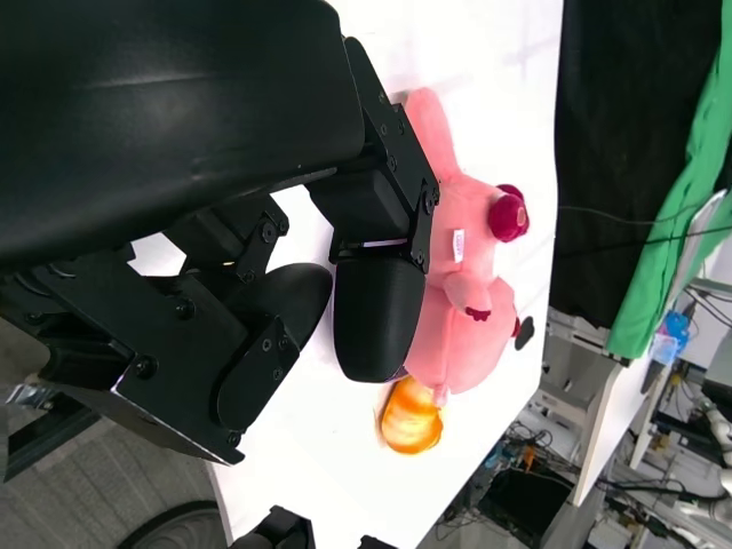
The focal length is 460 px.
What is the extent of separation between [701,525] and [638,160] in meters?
2.19

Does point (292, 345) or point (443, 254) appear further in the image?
point (443, 254)

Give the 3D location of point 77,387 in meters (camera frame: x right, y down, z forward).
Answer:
(-0.049, 0.019, 0.075)

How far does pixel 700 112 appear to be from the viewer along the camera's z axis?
2.319 feet

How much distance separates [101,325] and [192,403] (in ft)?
0.08

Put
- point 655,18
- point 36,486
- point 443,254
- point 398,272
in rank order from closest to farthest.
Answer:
point 398,272
point 443,254
point 655,18
point 36,486

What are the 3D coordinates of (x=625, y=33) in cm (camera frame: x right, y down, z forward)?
(40.3, -38.5, 71.5)

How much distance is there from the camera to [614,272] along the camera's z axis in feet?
3.08

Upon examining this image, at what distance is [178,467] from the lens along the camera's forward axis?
3.859ft

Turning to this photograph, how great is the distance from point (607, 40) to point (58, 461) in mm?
1316

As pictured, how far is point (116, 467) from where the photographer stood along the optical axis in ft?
3.42

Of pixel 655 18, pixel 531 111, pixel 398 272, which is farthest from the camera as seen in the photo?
pixel 655 18

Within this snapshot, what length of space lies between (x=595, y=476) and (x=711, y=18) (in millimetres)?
1302

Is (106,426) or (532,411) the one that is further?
(532,411)

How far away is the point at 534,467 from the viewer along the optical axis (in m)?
2.72

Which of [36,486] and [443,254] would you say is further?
[36,486]

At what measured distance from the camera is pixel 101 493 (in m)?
1.03

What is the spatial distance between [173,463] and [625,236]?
1190 millimetres

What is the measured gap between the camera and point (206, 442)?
0.09 metres

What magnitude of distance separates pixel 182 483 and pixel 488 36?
1.27 meters

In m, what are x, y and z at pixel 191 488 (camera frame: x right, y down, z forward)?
(-0.496, 0.589, 1.235)

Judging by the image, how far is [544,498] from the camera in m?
2.55

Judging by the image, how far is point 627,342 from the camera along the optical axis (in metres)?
0.98
